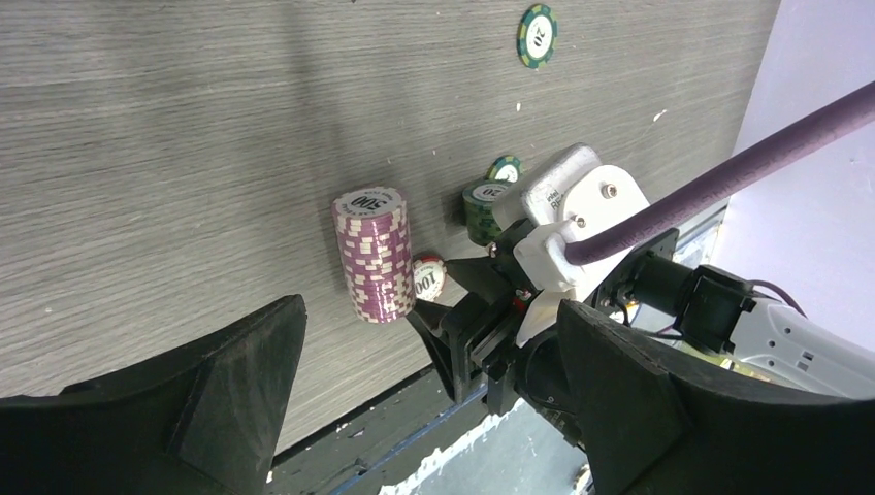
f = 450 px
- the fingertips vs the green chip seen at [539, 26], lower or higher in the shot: lower
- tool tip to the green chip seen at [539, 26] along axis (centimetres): 23
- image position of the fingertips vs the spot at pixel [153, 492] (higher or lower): higher
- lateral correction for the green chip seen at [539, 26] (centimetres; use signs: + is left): -7
